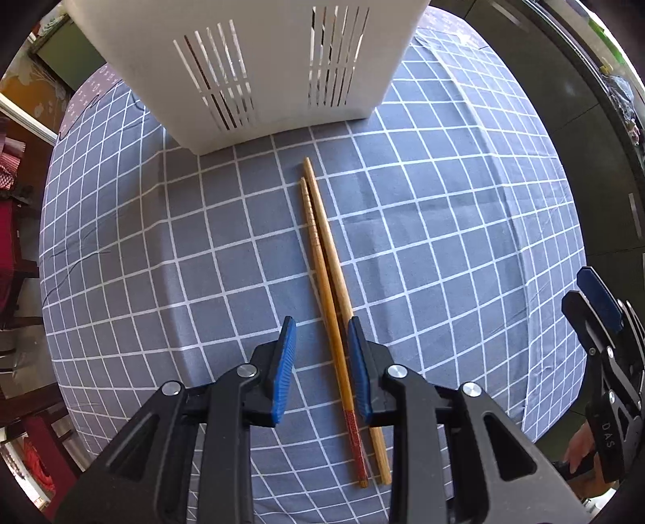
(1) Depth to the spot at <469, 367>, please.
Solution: 14.5 centimeters
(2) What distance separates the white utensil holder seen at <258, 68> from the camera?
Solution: 8.3 centimeters
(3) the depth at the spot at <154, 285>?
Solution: 13.8 centimeters
